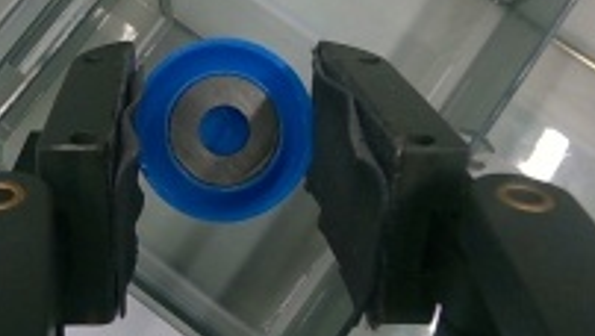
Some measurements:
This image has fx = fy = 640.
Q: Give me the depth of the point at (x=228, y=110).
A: Relative to the camera, the point at (x=228, y=110) sits at a depth of 9 centimetres.
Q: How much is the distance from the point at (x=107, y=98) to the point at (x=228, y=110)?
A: The vector from the point at (x=107, y=98) to the point at (x=228, y=110) has a length of 2 centimetres.
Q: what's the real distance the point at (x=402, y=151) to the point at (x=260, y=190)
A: As the crow flies, the point at (x=402, y=151) to the point at (x=260, y=190) is 3 centimetres.
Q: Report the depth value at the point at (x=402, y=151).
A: The point at (x=402, y=151) has a depth from the camera of 8 centimetres.
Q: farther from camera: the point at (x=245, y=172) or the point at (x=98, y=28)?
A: Between the point at (x=245, y=172) and the point at (x=98, y=28), the greater distance from the camera belongs to the point at (x=98, y=28).
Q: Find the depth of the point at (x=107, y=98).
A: The point at (x=107, y=98) appears at a camera distance of 8 centimetres.
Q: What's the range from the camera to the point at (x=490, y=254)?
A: From the viewpoint of this photo, the point at (x=490, y=254) is 7 centimetres away.
